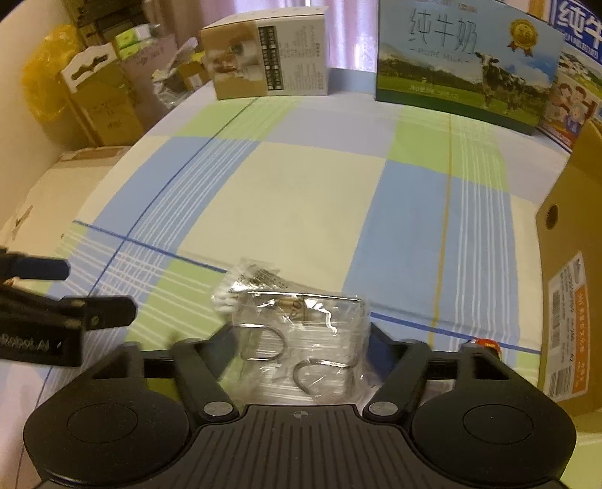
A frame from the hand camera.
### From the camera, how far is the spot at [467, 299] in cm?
18.1 cm

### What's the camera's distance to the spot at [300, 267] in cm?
20.9 cm

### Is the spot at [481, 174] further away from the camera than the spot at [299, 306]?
yes

